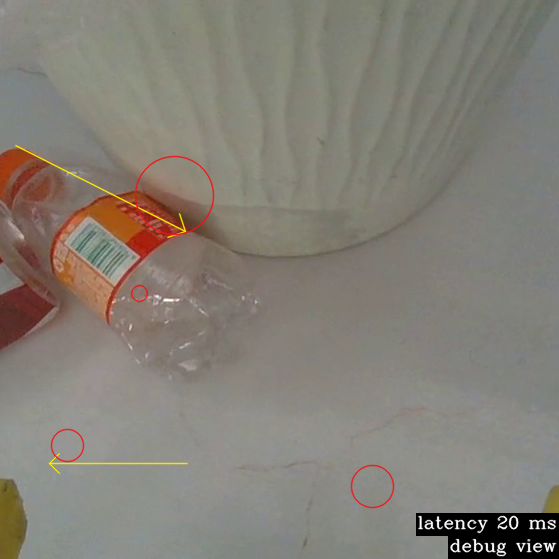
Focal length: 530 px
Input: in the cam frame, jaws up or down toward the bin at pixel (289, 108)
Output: Needs to go up.
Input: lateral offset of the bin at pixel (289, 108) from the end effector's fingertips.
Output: That's 0.1 inches right.
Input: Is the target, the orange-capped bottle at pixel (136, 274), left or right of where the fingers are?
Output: left
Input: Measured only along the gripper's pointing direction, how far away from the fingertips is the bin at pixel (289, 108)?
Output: It's 3.9 inches.
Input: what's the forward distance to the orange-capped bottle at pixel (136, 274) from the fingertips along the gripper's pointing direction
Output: 5.3 inches forward.
